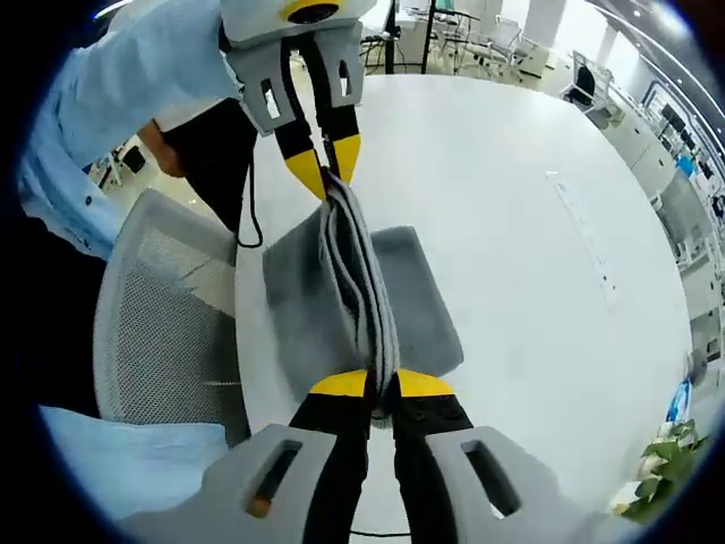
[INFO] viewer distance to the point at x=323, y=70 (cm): 11.4
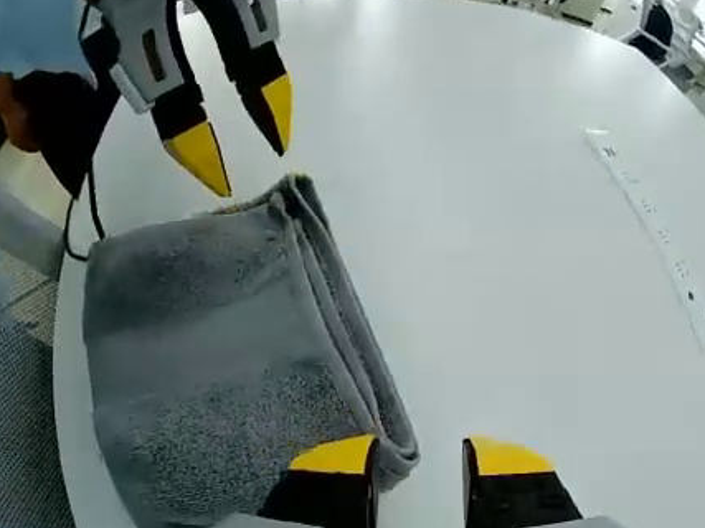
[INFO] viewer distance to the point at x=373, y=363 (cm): 18.2
